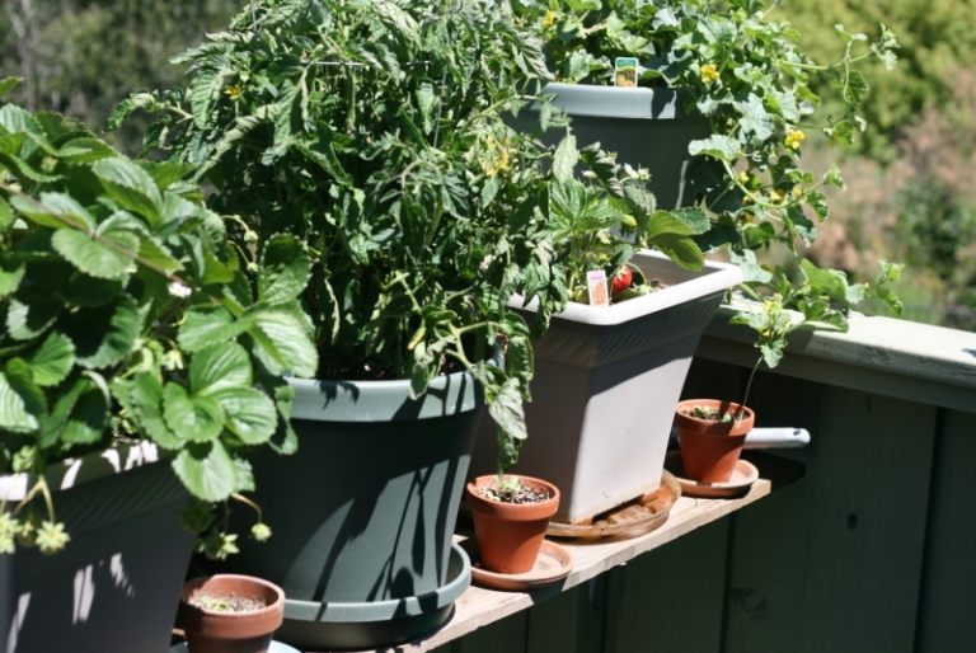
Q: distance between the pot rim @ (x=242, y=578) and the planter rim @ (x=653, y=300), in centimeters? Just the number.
66.3
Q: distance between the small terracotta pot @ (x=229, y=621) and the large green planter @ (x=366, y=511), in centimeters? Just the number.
20.5
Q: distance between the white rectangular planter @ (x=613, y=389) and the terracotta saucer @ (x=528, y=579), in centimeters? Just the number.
28.5
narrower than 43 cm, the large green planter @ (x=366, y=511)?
Yes
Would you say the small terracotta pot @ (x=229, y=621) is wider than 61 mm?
Yes
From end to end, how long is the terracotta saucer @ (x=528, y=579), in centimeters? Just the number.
12.0
